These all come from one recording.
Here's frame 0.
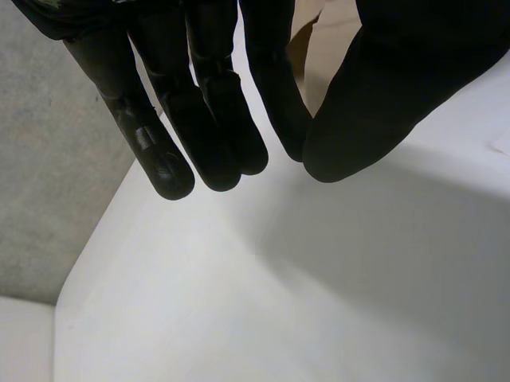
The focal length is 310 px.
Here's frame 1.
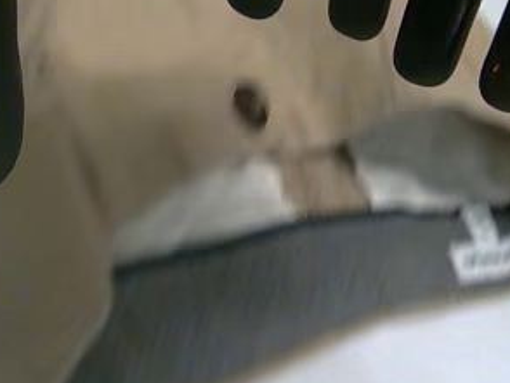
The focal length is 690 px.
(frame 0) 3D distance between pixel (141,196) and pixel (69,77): 219 mm
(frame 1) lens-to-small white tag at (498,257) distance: 319 mm
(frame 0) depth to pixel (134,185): 498 mm
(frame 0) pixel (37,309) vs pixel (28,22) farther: pixel (37,309)
